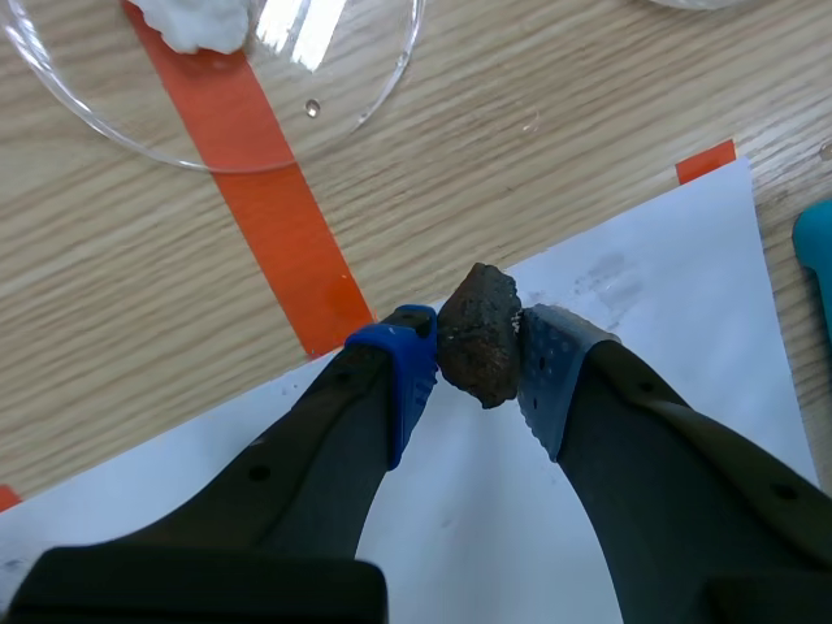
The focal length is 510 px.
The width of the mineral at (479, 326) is 2 cm.
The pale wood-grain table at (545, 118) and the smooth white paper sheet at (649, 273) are 5 cm apart.
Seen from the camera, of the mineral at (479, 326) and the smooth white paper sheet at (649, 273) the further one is the smooth white paper sheet.
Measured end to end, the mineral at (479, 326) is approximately 4 cm.
